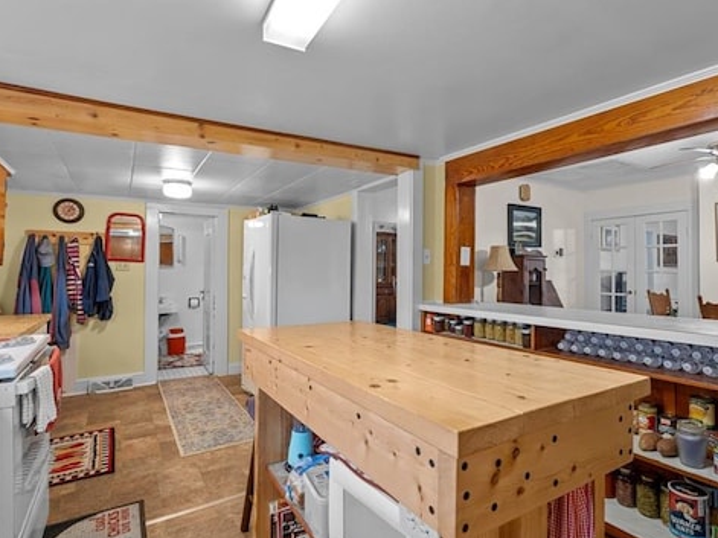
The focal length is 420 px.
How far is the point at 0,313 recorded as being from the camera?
4.30 metres

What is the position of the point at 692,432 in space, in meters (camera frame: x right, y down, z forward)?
(1.48, 0.72, 1.79)

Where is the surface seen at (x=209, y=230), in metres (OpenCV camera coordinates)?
(-1.94, -0.50, 5.59)

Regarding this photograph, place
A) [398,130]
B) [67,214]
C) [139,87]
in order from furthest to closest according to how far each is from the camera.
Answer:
[67,214], [398,130], [139,87]

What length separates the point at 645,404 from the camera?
6.77 ft

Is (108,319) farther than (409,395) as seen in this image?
Yes

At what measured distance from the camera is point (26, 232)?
4.40 metres

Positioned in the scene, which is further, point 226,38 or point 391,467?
point 226,38

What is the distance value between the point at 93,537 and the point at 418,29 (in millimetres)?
2763

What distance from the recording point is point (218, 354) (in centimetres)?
527

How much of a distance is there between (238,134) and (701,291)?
15.9 ft

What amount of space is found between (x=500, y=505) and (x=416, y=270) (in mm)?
2547

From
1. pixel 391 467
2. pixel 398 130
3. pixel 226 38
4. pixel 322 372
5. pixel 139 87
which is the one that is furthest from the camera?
pixel 398 130

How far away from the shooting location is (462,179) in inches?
120

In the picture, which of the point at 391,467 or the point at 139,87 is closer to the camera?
the point at 391,467

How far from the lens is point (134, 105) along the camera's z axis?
2326mm

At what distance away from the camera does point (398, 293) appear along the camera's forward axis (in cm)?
335

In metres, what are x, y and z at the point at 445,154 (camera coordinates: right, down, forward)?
(0.67, -0.87, 3.17)

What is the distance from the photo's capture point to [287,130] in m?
2.68

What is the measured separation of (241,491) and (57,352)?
51.1 inches

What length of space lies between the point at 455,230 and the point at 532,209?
211cm

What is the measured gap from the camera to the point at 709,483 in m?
1.69

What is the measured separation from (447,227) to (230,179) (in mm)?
2032
